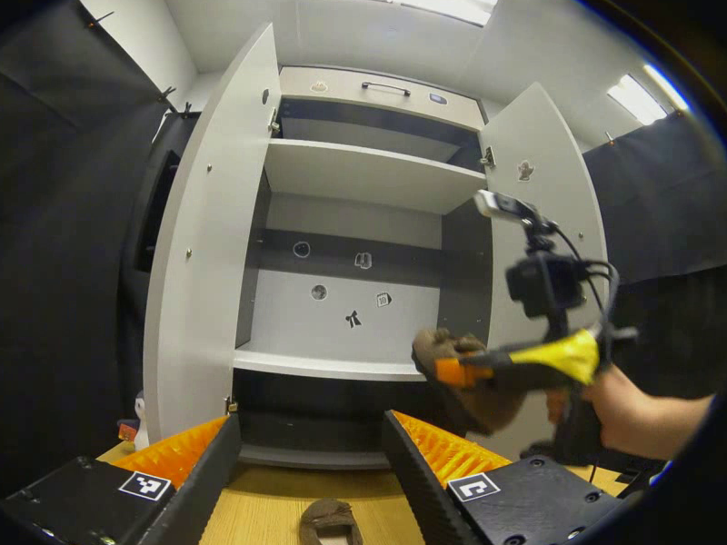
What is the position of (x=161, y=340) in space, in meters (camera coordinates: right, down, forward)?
(-0.142, 0.054, 0.165)

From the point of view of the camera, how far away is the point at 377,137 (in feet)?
2.21

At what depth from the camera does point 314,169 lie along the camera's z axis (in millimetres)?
589

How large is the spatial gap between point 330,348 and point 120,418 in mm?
815

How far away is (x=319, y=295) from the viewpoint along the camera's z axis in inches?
27.83

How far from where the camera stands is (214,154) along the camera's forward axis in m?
0.23

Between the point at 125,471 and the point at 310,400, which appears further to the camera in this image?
the point at 310,400

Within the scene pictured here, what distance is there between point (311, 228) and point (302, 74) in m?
0.46

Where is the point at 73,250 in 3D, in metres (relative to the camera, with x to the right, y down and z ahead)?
(-0.788, -0.092, 0.497)

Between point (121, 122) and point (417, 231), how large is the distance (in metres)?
1.06

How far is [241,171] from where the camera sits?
1.098 ft

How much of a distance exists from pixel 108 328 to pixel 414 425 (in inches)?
38.70

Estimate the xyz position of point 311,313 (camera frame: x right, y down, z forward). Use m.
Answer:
(-0.127, 0.115, 0.699)

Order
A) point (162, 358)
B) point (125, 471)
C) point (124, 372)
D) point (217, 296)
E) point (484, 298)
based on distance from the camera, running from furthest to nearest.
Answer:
point (124, 372) > point (484, 298) > point (217, 296) > point (162, 358) > point (125, 471)

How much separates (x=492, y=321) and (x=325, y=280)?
1.333 ft

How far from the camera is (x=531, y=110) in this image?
38.8cm

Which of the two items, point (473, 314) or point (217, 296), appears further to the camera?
point (473, 314)

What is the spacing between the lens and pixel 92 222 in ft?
1.87

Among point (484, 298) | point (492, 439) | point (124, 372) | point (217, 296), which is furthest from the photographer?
point (124, 372)

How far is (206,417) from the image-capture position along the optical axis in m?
0.26

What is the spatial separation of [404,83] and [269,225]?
1.797 feet

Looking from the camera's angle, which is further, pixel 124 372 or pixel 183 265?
pixel 124 372

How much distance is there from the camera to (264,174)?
58.7 cm
